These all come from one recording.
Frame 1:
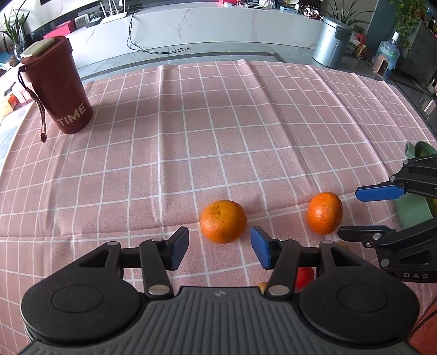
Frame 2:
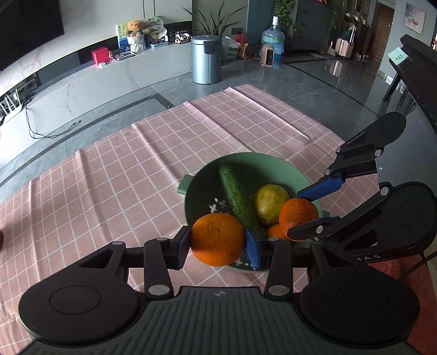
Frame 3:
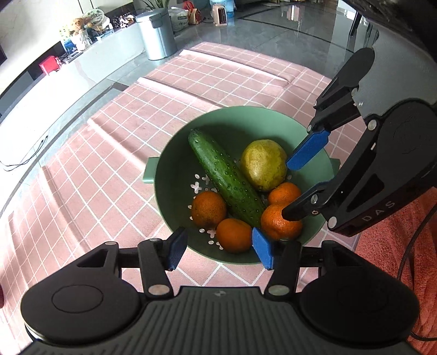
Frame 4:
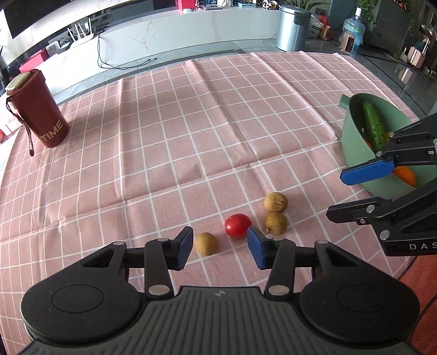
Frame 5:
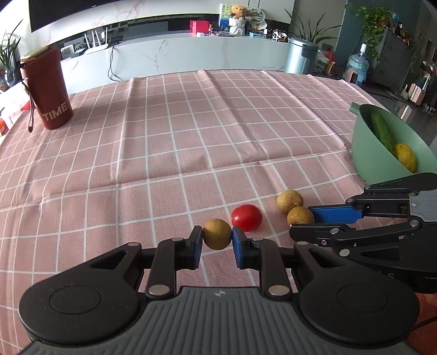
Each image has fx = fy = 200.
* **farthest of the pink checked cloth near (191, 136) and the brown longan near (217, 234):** The pink checked cloth
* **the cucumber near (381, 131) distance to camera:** 9.8 inches
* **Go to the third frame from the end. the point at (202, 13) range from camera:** 70.6 inches
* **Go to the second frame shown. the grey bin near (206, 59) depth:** 53.9 inches
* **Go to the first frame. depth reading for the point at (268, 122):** 11.6 inches
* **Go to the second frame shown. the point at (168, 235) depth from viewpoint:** 12.7 inches
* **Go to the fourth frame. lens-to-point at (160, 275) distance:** 2.7 inches
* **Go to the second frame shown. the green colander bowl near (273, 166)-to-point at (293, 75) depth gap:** 58.6 inches
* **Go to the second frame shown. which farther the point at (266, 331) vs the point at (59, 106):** The point at (59, 106)
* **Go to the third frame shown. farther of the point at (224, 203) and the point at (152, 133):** The point at (152, 133)
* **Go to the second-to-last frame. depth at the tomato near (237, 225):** 8.5 inches
